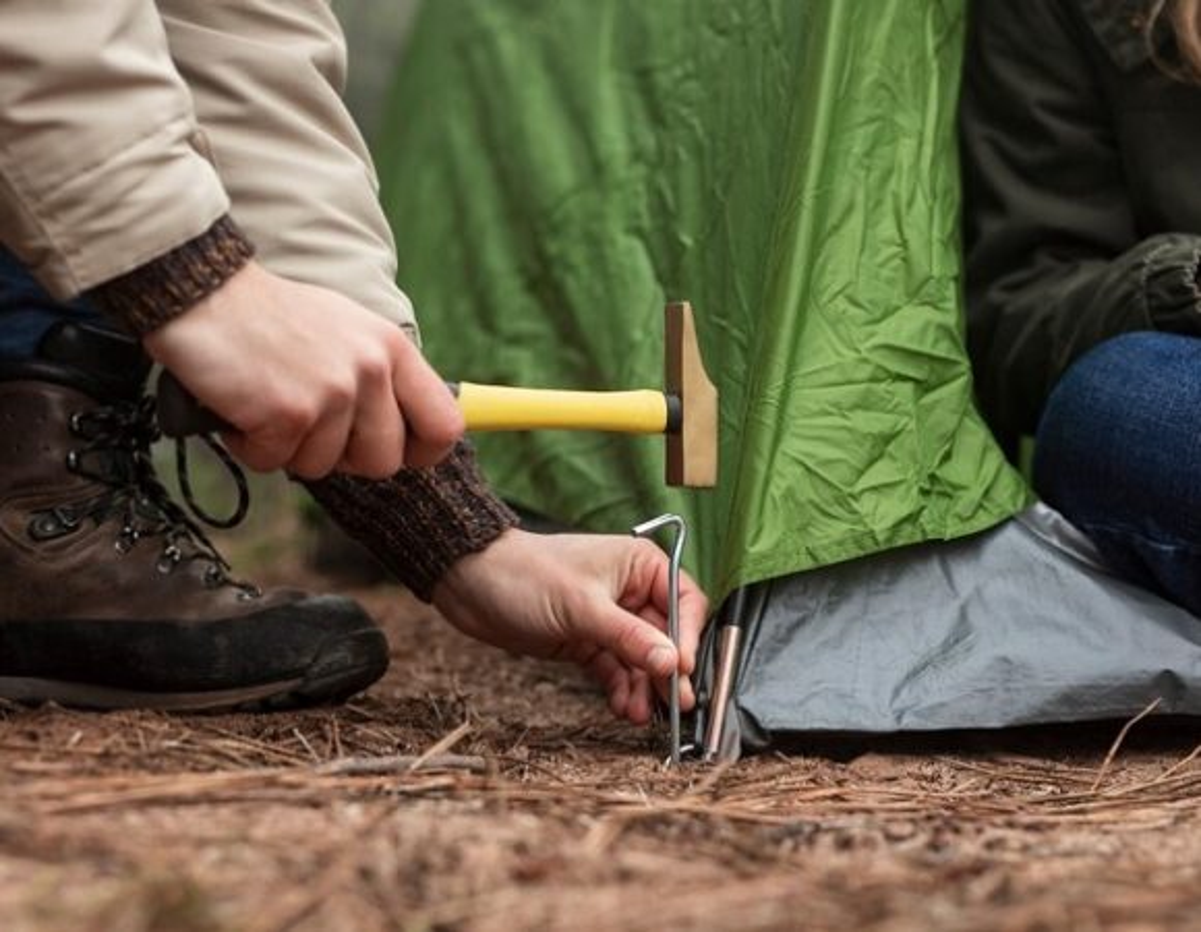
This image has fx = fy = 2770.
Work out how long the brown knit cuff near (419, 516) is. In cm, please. Approximately 11 cm.
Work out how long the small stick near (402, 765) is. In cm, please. Approximately 8 cm.
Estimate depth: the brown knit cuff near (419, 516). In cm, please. Approximately 150 cm.
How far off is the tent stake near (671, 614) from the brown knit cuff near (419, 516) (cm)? Approximately 15 cm.
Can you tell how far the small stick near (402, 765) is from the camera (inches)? Approximately 50 in.
